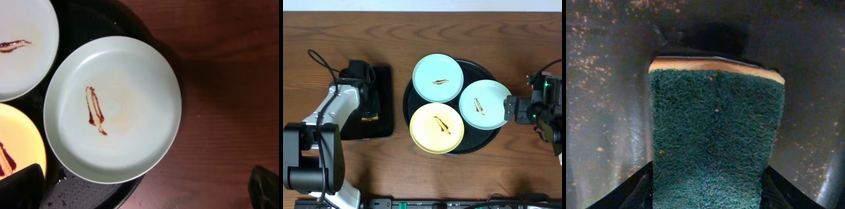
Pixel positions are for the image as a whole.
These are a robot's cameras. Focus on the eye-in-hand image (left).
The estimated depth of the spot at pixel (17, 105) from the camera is 12.0 inches.
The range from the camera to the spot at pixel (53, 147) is 10.6 inches.
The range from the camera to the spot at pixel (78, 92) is 11.4 inches.
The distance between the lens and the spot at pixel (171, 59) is 11.5 inches.
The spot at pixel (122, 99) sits 10.8 inches from the camera.
